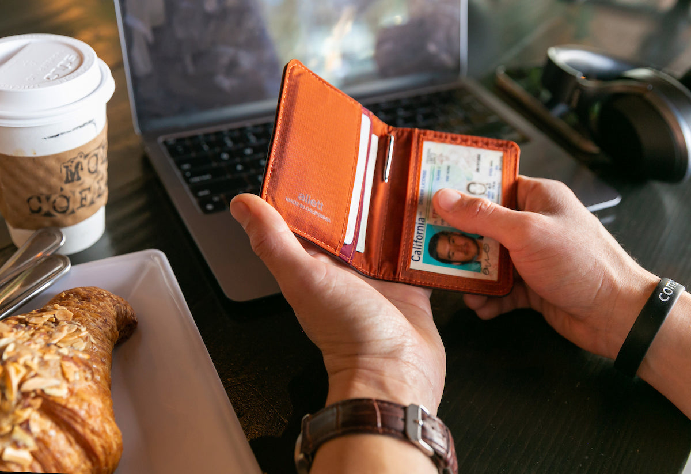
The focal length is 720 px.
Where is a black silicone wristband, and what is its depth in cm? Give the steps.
Location: (647, 326)
Opposite edges: (621, 371), (673, 280)
Apparent size = sqrt((673 - 621)**2 + (371 - 280)**2) = 105 px
Physical size ~ 6.5 cm
Distance = focal length * physical size / apparent size = 720 * 6.5 / 105 = 44.6 cm
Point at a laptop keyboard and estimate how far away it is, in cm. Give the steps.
Location: (249, 146)
Opposite edges: (179, 171), (492, 110)
Apparent size = sqrt((492 - 179)**2 + (171 - 110)**2) = 319 px
Physical size ~ 25.5 cm
Distance = focal length * physical size / apparent size = 720 * 25.5 / 319 = 57.6 cm
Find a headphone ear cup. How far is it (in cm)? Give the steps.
Location: (636, 137)
Opposite edges: (604, 100), (670, 175)
Apparent size = sqrt((670 - 604)**2 + (175 - 100)**2) = 100 px
Physical size ~ 8.2 cm
Distance = focal length * physical size / apparent size = 720 * 8.2 / 100 = 59.0 cm
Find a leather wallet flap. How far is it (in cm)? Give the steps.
Location: (314, 156)
Opposite edges: (311, 71), (318, 244)
Apparent size = sqrt((318 - 311)**2 + (244 - 71)**2) = 173 px
Physical size ~ 10.5 cm
Distance = focal length * physical size / apparent size = 720 * 10.5 / 173 = 43.7 cm
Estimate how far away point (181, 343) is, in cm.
42.6
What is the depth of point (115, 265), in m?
0.46
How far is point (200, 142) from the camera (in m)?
0.58
